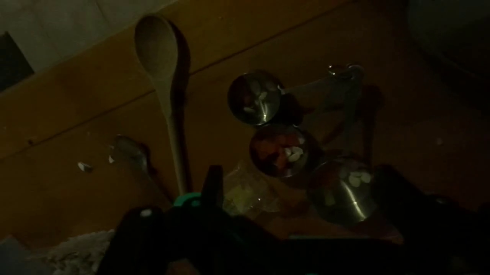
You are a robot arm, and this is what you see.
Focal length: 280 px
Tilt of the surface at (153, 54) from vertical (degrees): 78
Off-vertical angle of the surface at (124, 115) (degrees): 90
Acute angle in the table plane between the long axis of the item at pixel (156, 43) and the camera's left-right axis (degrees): 80
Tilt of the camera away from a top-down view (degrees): 24
